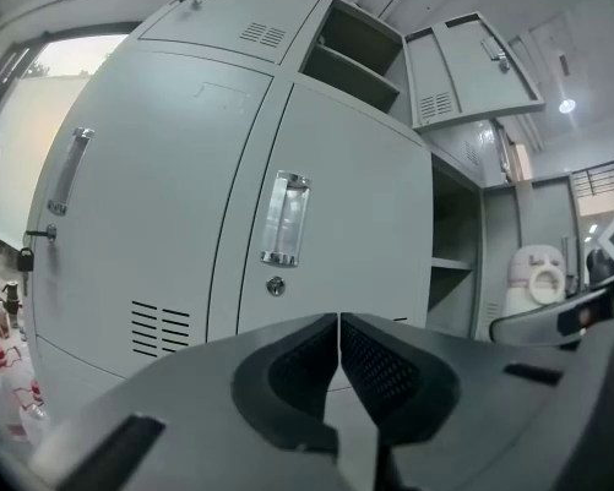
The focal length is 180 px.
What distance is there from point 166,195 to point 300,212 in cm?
15.0

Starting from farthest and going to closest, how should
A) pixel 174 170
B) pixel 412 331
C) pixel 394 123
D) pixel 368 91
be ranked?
pixel 368 91
pixel 394 123
pixel 174 170
pixel 412 331

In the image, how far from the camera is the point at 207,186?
18.5 centimetres

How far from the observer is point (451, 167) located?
0.320m

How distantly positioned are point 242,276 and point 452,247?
61.1 cm

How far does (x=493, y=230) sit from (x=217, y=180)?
60.5 cm

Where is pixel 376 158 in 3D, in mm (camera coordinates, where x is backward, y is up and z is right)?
(-250, 133, 106)

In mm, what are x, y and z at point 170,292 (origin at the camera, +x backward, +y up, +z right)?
(-174, -50, -140)

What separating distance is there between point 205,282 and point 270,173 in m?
0.138

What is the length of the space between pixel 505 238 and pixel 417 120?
1.226ft

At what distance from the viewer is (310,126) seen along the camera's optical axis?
0.719 feet

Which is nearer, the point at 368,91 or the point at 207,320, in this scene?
the point at 207,320

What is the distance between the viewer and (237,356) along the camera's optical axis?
0.216 feet

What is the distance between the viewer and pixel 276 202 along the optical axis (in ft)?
0.674

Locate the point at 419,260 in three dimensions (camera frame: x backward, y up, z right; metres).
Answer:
(-0.273, -0.029, 0.184)

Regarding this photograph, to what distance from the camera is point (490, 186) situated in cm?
33.9

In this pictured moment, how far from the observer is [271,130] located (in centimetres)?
20.4

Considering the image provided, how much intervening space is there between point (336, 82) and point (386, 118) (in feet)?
0.783

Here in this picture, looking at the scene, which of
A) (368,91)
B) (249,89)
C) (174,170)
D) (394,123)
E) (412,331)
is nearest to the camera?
(412,331)

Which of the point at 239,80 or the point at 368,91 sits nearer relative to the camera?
the point at 239,80

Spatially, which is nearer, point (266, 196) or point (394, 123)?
point (266, 196)

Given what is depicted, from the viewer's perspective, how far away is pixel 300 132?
215 millimetres

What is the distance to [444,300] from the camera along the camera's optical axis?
19.68 inches
